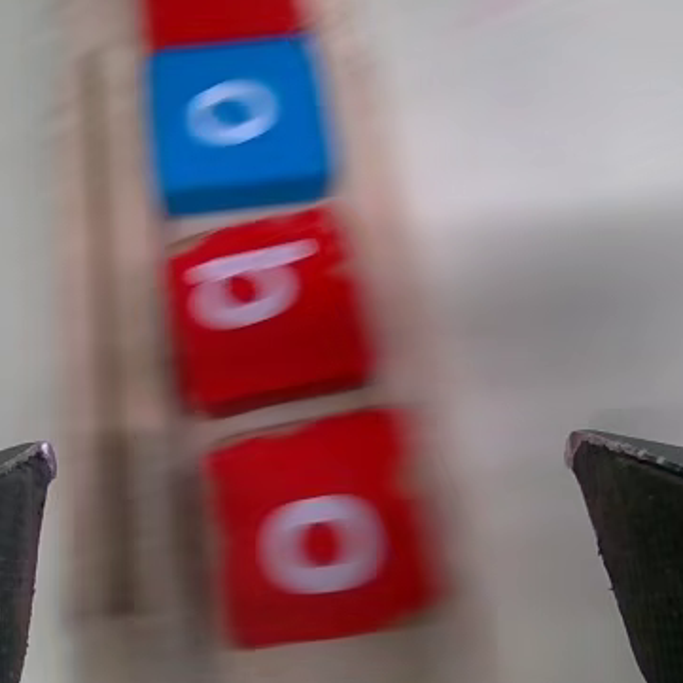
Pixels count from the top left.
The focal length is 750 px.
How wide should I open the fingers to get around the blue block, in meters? 0.034
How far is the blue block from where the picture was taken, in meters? 0.148
